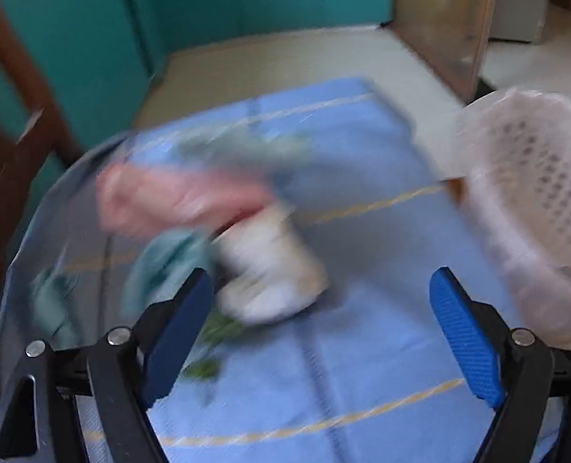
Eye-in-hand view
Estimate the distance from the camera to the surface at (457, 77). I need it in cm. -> 101.6 cm.
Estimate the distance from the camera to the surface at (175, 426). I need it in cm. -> 17.6 cm.
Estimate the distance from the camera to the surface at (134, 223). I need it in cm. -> 19.7 cm.
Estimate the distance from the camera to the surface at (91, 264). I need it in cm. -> 26.2 cm.
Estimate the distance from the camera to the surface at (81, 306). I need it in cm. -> 23.7 cm.
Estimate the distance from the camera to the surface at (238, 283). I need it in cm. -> 19.7 cm.
